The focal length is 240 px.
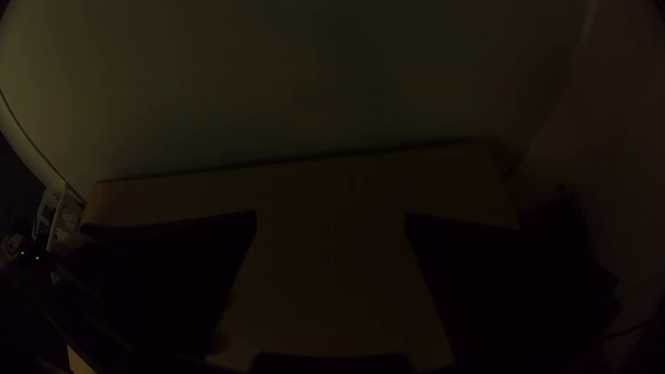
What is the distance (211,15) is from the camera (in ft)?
0.860

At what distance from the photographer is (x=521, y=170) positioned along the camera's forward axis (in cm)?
62.9

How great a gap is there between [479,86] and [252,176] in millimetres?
491

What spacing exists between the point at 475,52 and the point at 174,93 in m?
0.542

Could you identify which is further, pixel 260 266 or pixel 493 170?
pixel 493 170

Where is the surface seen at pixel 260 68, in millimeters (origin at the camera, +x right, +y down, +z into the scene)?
(-111, -141, 343)

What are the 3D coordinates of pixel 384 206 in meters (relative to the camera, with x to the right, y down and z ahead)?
(0.090, 0.083, 0.395)

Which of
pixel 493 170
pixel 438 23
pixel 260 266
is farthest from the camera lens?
pixel 493 170

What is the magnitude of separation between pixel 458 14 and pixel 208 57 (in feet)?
1.296

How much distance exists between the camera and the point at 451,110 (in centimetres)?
43.0

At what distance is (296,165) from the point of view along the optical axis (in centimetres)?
47.2

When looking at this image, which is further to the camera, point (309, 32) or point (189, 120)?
point (189, 120)

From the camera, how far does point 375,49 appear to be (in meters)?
0.330

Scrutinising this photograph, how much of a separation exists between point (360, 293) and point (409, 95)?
1.113ft

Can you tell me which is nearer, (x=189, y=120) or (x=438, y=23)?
(x=438, y=23)

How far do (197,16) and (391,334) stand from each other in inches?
21.08

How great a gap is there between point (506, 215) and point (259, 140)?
1.653 ft

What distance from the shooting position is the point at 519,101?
410 mm

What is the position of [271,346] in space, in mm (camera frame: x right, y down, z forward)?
(-90, 282, 264)

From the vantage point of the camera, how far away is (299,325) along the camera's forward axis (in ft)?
0.931

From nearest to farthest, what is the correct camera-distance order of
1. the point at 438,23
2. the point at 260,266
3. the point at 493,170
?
the point at 438,23
the point at 260,266
the point at 493,170

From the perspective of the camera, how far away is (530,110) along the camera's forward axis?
429mm

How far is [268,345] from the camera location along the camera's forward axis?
0.264 m
